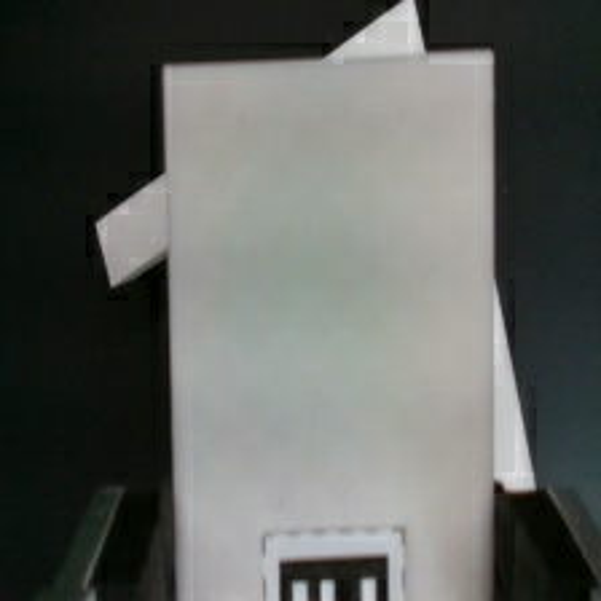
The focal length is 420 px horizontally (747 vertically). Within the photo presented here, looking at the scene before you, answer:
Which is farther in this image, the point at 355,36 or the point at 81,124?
the point at 81,124

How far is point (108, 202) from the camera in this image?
9.63 inches

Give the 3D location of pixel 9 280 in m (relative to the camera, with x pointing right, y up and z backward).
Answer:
(-0.174, 0.005, -0.251)

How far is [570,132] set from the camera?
0.229 meters

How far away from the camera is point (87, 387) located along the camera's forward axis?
25.3 cm

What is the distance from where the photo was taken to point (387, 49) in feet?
0.681

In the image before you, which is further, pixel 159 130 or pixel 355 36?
pixel 159 130

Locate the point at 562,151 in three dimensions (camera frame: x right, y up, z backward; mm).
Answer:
(139, 44, -230)

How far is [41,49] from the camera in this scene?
0.240 meters

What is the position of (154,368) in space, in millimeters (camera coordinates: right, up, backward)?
(-89, -24, -250)

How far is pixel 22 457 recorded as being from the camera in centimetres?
25.8

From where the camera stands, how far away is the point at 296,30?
233 mm

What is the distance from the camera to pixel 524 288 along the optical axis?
23.6cm

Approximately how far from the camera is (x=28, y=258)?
249mm

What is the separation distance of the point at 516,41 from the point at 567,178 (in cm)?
5.0

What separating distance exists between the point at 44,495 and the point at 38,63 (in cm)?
14.4

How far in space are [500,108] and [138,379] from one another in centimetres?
22.2

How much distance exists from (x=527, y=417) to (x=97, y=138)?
0.259 meters

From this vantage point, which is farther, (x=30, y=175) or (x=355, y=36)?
(x=30, y=175)

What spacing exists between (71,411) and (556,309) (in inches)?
11.11

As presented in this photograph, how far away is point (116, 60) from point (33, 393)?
0.122 meters
